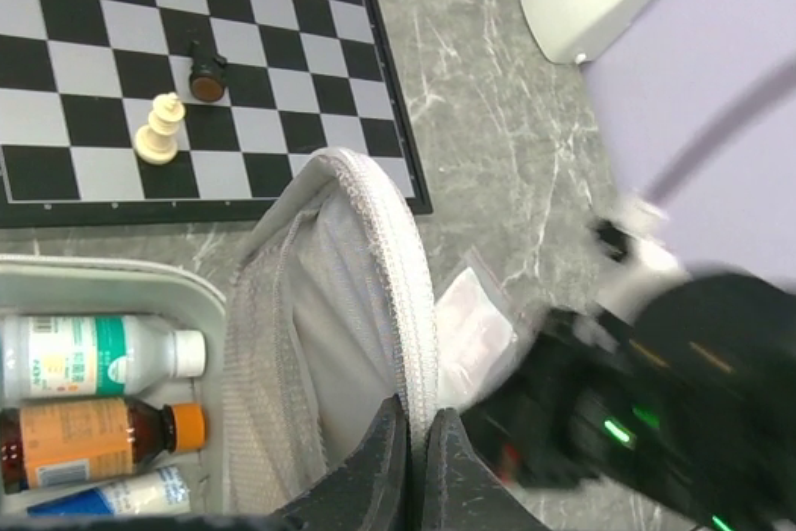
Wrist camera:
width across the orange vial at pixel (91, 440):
4 cm.
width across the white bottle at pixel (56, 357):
4 cm.
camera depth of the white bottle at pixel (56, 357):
31 cm.
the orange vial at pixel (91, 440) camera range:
31 cm.
